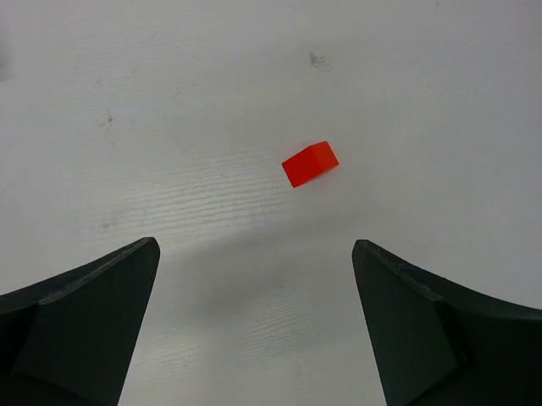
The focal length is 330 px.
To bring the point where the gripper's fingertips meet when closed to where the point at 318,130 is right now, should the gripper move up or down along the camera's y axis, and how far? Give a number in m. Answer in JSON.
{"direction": "up", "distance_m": 0.088}

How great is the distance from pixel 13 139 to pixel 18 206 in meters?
0.056

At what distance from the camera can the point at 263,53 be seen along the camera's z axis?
30.0 cm

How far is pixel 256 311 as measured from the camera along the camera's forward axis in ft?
0.937

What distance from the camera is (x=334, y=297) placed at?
29.4 cm

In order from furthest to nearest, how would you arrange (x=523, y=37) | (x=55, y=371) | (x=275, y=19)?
(x=523, y=37) > (x=275, y=19) > (x=55, y=371)

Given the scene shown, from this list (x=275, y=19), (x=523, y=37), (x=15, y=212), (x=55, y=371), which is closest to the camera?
(x=55, y=371)

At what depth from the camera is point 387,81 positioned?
1.026ft

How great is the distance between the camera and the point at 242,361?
0.282 metres

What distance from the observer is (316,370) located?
11.36 inches

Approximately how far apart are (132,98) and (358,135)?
0.204 meters

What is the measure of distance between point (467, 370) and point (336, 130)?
0.261 m

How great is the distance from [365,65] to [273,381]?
0.299 m

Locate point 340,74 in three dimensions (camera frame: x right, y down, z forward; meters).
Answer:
(0.068, -0.125, 0.307)

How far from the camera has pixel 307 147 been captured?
278 mm

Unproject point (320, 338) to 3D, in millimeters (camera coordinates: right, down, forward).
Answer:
(47, 115, 291)

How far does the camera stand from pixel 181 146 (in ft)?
0.940

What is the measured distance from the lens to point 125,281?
0.383 ft

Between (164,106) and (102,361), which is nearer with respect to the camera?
(102,361)

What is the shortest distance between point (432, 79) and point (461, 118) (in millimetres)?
48

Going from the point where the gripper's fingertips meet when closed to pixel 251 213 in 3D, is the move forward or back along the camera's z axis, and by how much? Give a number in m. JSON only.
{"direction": "forward", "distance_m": 0.141}

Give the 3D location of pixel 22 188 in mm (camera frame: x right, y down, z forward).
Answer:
(-202, -16, 269)

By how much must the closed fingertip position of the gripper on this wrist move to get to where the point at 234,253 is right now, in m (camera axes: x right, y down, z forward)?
(-0.023, 0.022, 0.137)

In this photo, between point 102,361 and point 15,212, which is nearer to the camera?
point 102,361

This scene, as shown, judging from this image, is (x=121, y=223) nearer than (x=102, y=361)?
No

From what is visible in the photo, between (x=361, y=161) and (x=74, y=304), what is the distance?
0.267 metres

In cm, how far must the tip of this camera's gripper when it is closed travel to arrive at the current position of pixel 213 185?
14.9
